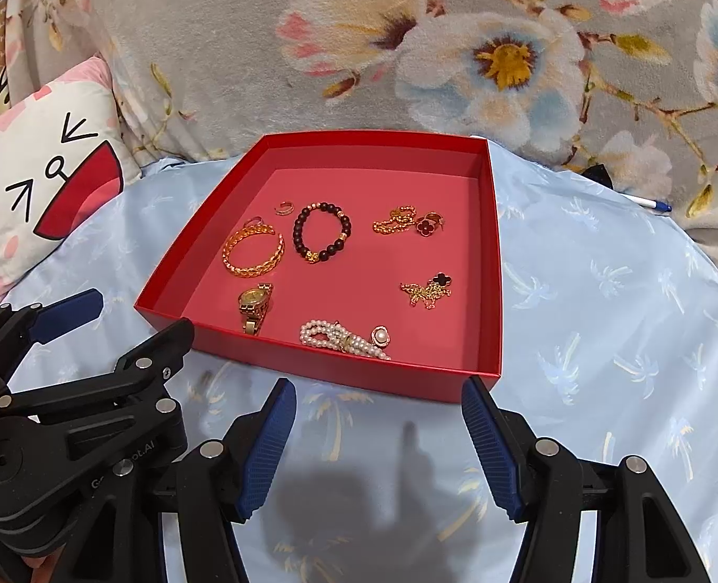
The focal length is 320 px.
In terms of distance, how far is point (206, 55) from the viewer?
0.321 m

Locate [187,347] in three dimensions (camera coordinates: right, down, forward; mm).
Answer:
(-85, 26, 143)

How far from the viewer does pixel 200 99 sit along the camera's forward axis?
0.383 meters

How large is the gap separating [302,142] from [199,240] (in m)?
0.157

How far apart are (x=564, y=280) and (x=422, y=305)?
0.130 metres

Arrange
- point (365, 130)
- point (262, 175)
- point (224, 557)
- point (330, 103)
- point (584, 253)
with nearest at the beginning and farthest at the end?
1. point (224, 557)
2. point (584, 253)
3. point (365, 130)
4. point (262, 175)
5. point (330, 103)

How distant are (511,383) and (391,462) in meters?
0.093

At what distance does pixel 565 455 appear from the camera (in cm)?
6.4

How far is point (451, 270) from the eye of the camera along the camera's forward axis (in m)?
0.244

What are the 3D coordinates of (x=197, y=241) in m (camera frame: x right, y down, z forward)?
(-0.141, -0.044, 0.258)

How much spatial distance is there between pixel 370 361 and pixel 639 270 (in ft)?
0.902

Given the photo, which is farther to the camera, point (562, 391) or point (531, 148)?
point (531, 148)

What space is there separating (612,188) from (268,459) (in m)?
0.466

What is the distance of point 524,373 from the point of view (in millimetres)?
192

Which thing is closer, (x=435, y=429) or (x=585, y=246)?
(x=435, y=429)

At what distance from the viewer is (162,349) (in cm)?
12.2

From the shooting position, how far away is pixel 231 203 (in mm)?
297

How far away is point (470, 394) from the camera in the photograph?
0.104 metres

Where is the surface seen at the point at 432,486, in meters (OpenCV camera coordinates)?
(0.038, 0.105, 0.150)

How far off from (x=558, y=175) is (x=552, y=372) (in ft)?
0.897

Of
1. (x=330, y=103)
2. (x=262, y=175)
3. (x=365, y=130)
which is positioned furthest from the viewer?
(x=330, y=103)

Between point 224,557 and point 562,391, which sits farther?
point 562,391

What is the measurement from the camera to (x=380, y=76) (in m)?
0.326
